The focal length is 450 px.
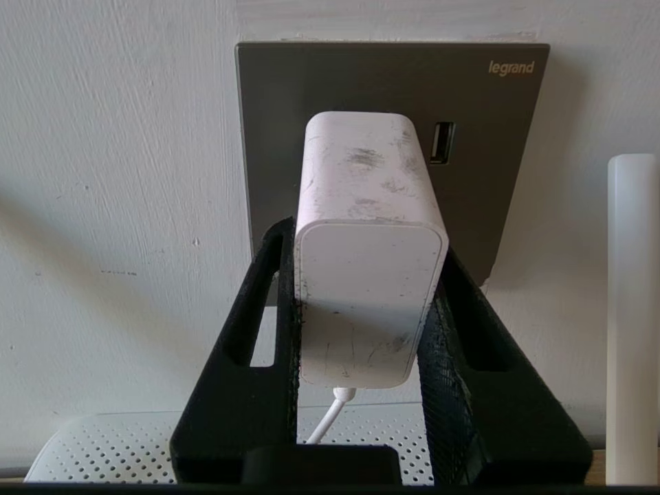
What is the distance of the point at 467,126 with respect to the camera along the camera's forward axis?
0.138 metres

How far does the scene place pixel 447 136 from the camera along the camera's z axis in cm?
13.9

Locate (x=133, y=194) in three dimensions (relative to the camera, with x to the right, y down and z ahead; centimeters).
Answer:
(-6.7, -1.8, 15.1)

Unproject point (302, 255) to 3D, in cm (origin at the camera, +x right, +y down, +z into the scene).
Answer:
(-0.6, 0.2, 9.3)

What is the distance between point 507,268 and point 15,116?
176mm

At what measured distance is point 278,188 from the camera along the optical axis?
143mm

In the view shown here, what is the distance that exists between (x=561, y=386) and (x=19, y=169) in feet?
0.761

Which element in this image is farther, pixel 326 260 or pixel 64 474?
pixel 64 474

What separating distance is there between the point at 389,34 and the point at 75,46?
91 millimetres

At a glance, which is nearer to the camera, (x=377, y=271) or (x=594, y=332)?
(x=377, y=271)

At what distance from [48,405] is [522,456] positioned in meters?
0.208

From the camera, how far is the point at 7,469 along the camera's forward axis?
21.5cm

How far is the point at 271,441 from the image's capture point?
68 mm

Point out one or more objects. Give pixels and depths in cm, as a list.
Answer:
- dark grey wall socket (492, 104): 13.5 cm
- white adapter (370, 274): 9.7 cm

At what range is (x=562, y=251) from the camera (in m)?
0.169

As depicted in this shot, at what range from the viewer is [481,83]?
13.2 cm

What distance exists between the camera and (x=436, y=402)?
9.2cm

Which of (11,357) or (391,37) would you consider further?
(11,357)
